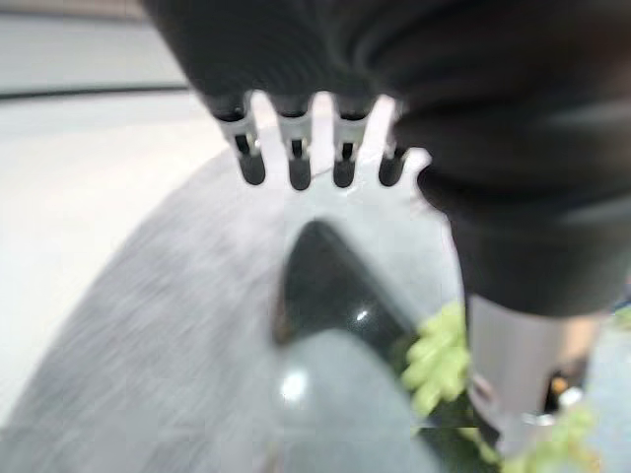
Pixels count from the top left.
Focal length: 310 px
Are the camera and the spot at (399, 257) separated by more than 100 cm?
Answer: No.
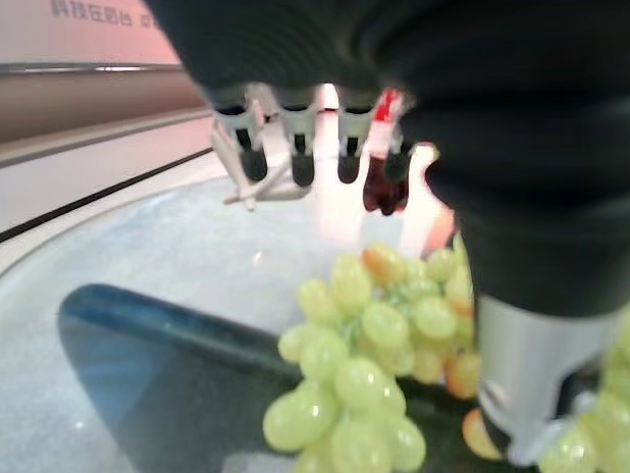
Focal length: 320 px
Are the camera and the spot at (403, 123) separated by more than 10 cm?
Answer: No.
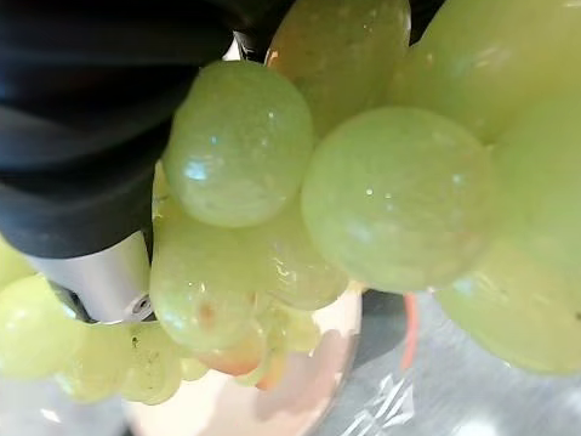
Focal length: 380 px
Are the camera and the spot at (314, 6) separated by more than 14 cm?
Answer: No.
